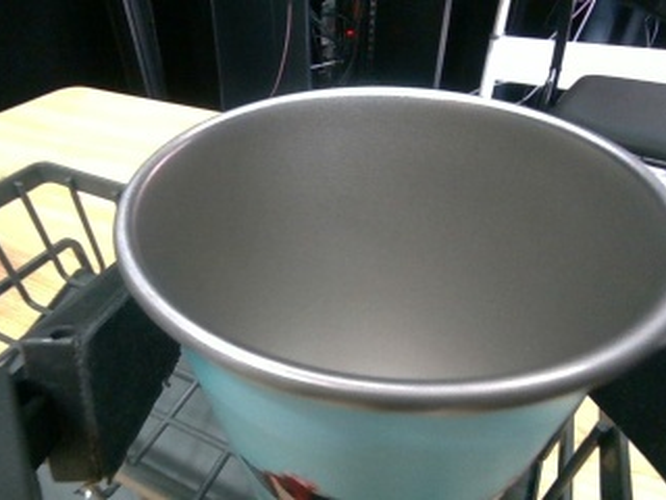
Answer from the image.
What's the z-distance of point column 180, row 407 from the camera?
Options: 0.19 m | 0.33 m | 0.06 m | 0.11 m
0.19 m
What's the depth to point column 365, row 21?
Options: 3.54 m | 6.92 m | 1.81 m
1.81 m
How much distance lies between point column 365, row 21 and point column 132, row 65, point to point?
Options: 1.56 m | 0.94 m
0.94 m
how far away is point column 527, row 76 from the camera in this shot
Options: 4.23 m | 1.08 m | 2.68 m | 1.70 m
1.70 m
